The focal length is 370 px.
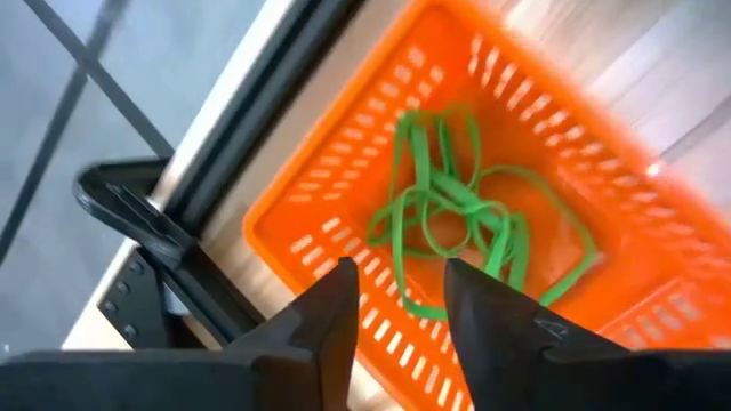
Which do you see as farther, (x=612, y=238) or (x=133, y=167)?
(x=133, y=167)

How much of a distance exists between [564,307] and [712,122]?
0.090m

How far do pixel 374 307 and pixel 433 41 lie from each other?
0.348 feet

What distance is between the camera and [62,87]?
4.678 feet

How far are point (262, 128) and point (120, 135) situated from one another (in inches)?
58.69

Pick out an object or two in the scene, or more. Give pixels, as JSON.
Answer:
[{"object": "orange basket", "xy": [548, 148]}]

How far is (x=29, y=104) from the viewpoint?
150.7 cm

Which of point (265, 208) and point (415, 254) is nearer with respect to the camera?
point (265, 208)

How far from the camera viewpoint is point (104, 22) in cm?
128.9

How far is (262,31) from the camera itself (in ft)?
0.592

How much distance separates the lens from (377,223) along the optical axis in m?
0.179

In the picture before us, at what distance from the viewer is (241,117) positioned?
0.182 m

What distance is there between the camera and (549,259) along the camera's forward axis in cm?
16.1

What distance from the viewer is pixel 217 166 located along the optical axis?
193mm

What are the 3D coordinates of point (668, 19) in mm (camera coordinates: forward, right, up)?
(134, 110, 69)

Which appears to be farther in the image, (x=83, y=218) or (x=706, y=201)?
(x=83, y=218)

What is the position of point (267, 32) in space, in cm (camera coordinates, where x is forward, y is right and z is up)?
(17.7, -4.8, 8.5)

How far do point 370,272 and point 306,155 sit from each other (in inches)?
2.68
